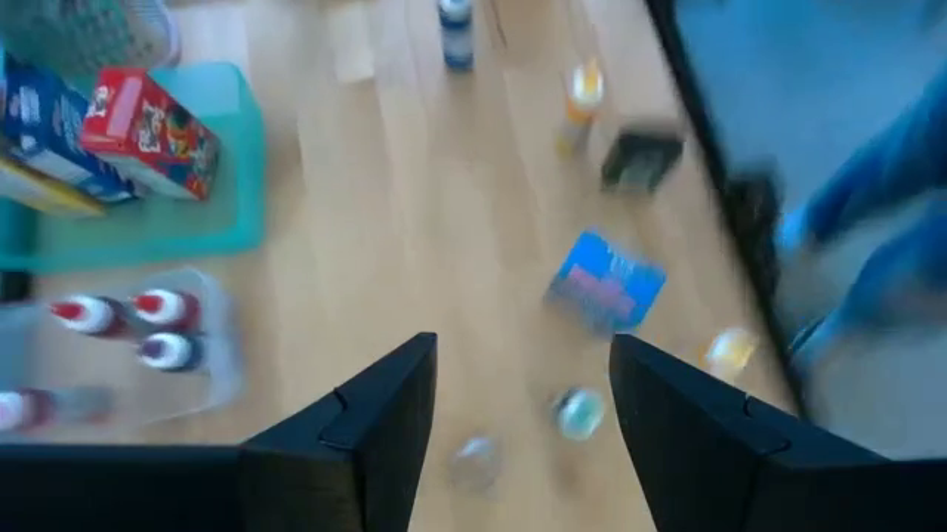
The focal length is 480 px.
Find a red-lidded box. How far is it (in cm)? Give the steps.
Position in the image: (142, 132)
Edges: (92, 100), (215, 165)
Span in pixels = √((215 - 92)² + (165 - 100)²) = 139 px
Actual span ≈ 12.5 cm
Depth = focal length × actual span / span in pixels = 480 × 12.5 / 139 = 43.2 cm
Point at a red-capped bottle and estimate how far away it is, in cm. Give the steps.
Position in the image: (86, 312)
Edges: (90, 296), (90, 334)
Span in pixels = 334 - 296 = 38 px
Actual span ≈ 3.2 cm
Depth = focal length × actual span / span in pixels = 480 × 3.2 / 38 = 40.4 cm
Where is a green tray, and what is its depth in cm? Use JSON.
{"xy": [153, 229], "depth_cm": 50.2}
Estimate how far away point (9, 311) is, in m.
0.414
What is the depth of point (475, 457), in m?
0.394
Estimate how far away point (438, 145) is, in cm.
52.3
